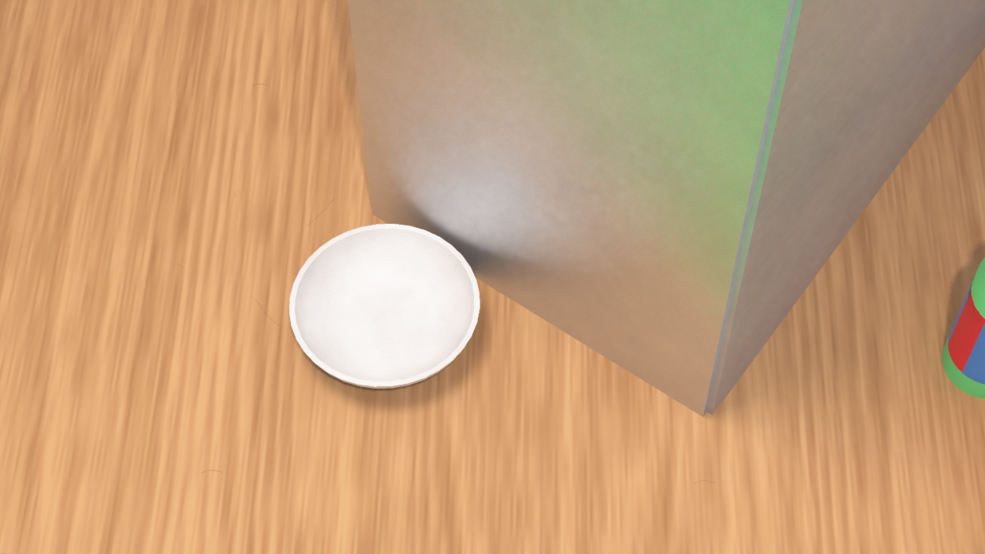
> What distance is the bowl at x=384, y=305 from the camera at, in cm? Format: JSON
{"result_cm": 96.6}
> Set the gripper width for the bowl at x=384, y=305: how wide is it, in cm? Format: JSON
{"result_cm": 10.3}
